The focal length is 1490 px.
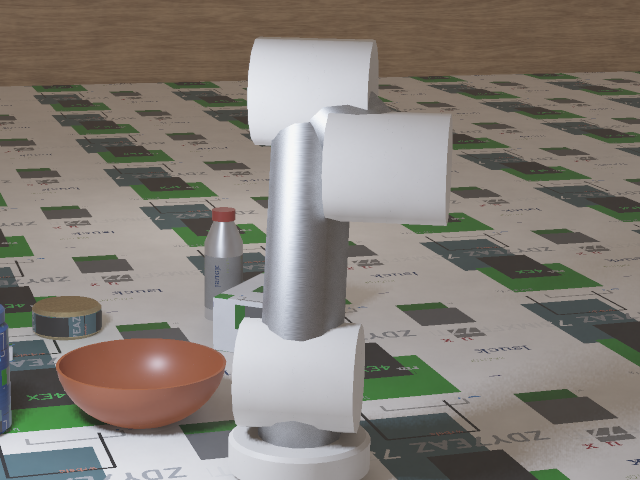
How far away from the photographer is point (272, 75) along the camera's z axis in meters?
1.366

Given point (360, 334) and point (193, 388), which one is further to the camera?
point (193, 388)

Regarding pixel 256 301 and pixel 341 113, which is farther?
pixel 256 301

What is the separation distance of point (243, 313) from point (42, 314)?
9.90 inches

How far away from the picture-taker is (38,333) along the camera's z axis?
181.9 cm

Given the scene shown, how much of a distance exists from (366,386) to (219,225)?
33.9 centimetres

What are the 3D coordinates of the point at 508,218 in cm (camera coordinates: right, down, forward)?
(32.0, -3.6, 253.5)

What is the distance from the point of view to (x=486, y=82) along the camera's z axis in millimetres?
4386

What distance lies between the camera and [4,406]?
1.486 metres

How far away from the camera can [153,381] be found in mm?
1610

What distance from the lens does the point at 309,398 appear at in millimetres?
1348

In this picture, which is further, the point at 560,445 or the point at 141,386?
the point at 141,386

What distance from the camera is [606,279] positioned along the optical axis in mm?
2139

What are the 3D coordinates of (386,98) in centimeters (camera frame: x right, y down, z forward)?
(17.8, -38.0, 400.9)

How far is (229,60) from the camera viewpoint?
432.0cm

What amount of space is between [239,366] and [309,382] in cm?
6.5

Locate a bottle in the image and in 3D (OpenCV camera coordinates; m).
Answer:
(222, 257), at (-0.123, 0.022, 1.880)

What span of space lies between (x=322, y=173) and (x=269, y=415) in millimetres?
227
